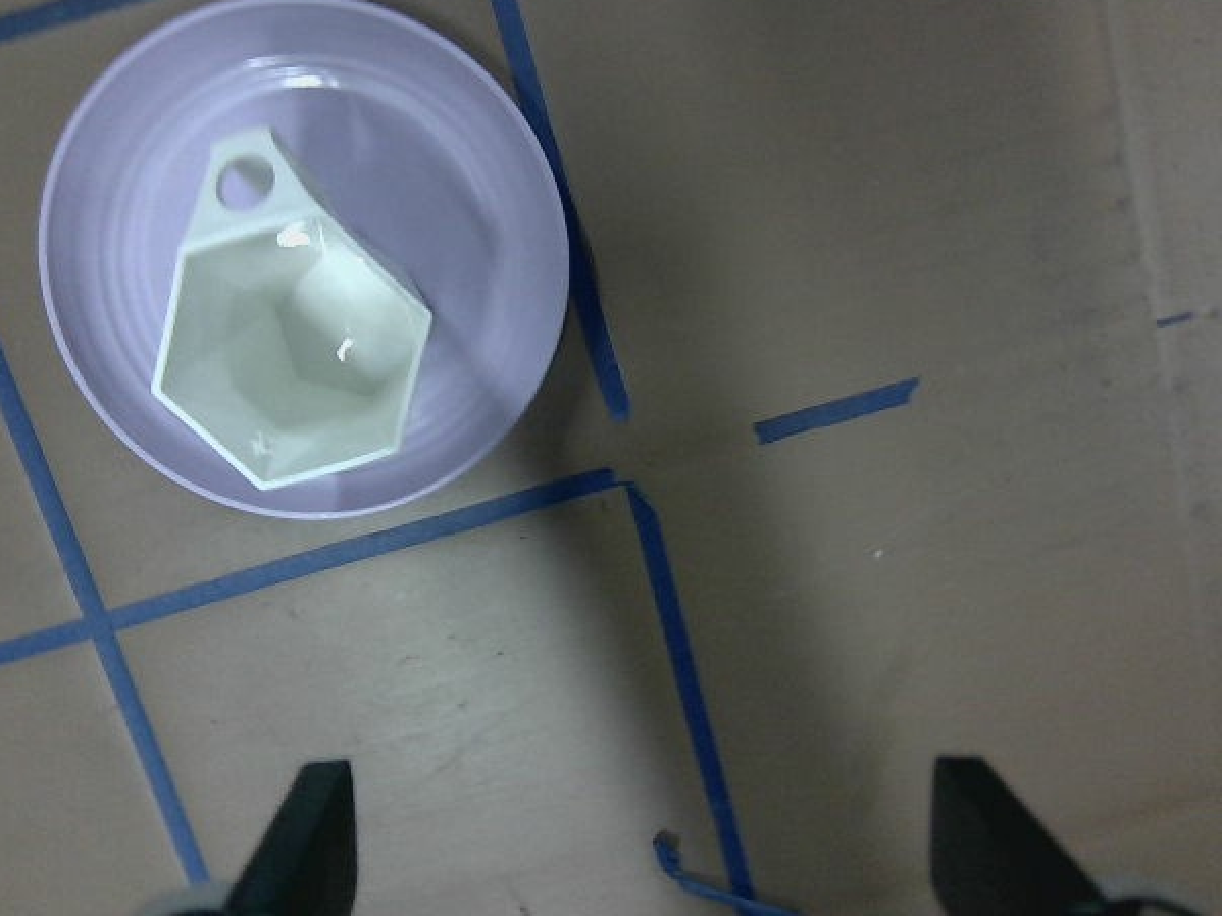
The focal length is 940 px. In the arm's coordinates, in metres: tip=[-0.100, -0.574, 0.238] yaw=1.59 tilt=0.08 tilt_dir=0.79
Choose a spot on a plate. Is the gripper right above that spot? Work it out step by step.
Plate: at (427, 162)
Where the gripper would land: (571, 468)
Gap right in the picture ≈ -0.058 m
Gap up in the picture ≈ 0.128 m
Picture right, in the arm's axes = (cos(yaw), sin(yaw)) = (cos(1.59), sin(1.59)) = (-0.019, 1.000)
Picture up, in the arm's axes = (-sin(yaw), cos(yaw)) = (-1.000, -0.019)
Move = gap right · picture right + gap up · picture up = -0.058 · (-0.019, 1.000) + 0.128 · (-1.000, -0.019) = (-0.127, -0.060) m
New position = tip + move = (-0.100, -0.574) + (-0.127, -0.060) = (-0.227, -0.634) m
Length of the move = √((-0.127)² + (-0.060)²) = 0.140 m
Lined up (within 0.02 m)? 0.140 ≥ 0.02, so no
